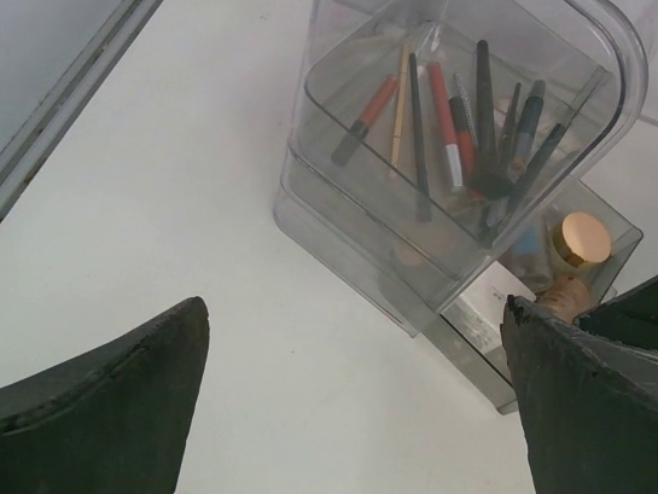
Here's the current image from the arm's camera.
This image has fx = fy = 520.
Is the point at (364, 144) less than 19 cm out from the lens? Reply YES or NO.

NO

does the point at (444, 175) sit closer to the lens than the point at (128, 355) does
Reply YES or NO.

NO

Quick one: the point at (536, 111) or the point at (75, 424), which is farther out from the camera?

the point at (536, 111)

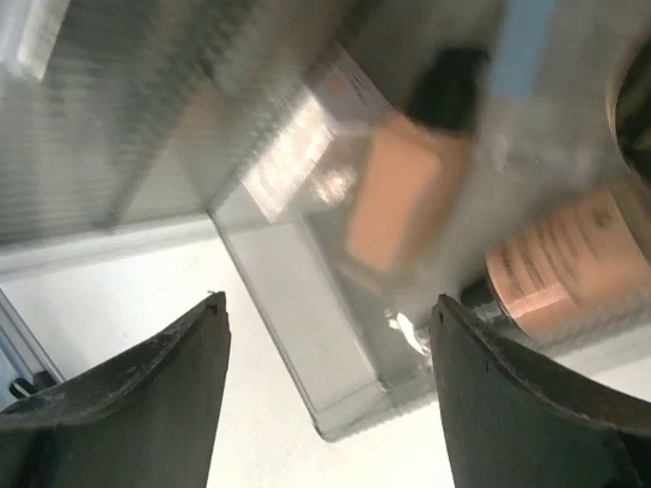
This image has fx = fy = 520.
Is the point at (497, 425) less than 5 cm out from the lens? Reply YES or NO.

NO

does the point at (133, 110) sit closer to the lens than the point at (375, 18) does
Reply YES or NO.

YES

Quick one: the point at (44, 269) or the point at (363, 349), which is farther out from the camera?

the point at (44, 269)

